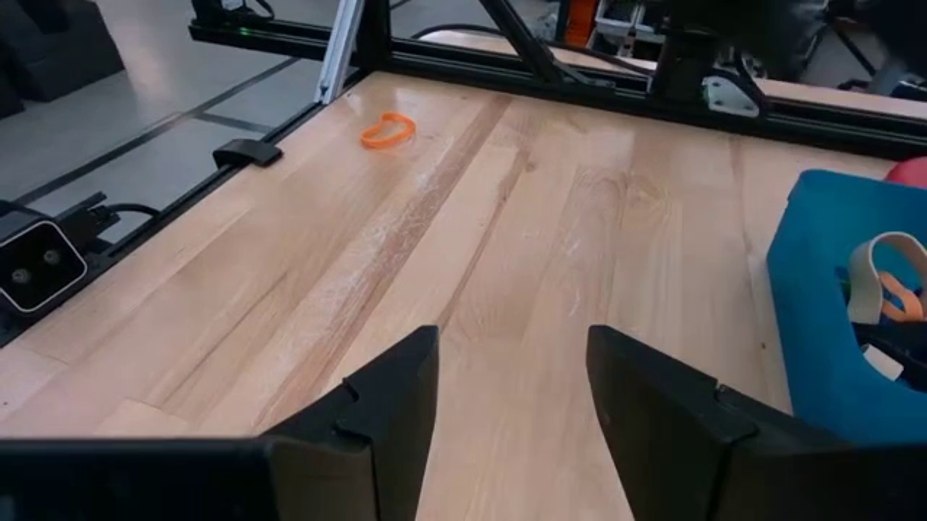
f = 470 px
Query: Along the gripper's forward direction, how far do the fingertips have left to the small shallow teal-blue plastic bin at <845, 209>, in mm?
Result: 220
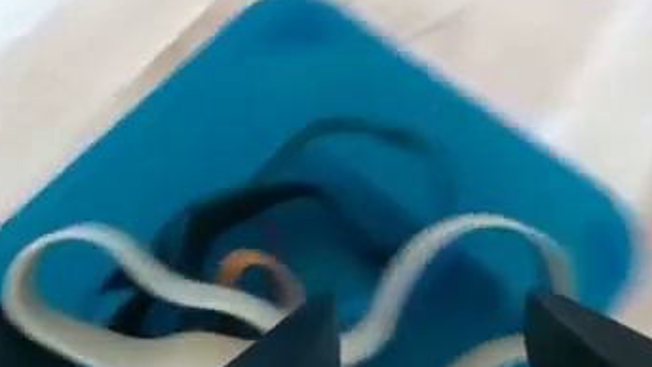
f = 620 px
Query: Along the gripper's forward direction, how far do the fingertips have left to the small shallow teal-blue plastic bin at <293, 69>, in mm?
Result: 103
